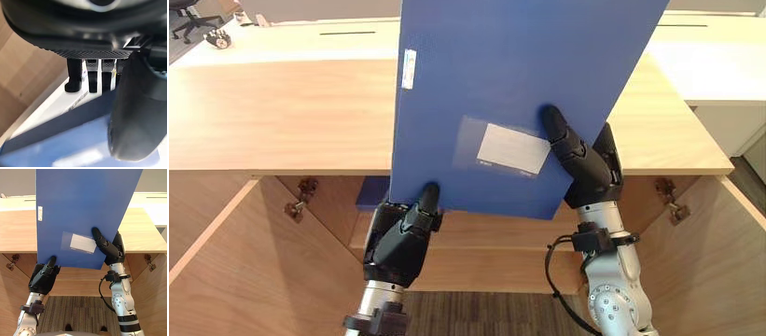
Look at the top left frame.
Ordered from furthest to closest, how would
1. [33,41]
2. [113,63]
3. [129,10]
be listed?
[113,63] → [33,41] → [129,10]

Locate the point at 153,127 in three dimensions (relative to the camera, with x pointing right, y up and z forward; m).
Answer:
(0.036, -0.022, 0.048)

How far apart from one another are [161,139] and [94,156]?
132 millimetres

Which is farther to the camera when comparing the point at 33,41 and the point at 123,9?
the point at 33,41

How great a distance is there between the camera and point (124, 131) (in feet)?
0.188

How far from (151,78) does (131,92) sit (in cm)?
1.3

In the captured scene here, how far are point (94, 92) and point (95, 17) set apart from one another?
13.3 cm

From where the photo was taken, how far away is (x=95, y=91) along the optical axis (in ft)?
0.547

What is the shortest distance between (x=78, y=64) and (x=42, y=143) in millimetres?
116

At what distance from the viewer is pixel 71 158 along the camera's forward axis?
0.160m

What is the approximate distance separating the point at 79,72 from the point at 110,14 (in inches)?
4.18

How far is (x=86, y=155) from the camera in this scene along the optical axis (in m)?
0.153

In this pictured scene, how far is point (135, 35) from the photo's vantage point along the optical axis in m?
0.045

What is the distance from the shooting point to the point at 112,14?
0.039m

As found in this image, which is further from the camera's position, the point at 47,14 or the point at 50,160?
the point at 50,160

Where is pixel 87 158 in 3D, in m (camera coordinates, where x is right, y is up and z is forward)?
(0.007, -0.116, 0.158)

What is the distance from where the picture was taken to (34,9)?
0.043 m

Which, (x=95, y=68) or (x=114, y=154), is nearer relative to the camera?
(x=114, y=154)

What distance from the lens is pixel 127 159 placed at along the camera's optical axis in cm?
6.8

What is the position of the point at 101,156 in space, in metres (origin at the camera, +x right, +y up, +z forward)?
(0.027, -0.111, 0.152)

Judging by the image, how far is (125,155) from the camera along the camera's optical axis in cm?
6.7

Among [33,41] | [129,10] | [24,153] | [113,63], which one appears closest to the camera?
[129,10]

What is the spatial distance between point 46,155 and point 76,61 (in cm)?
14.6
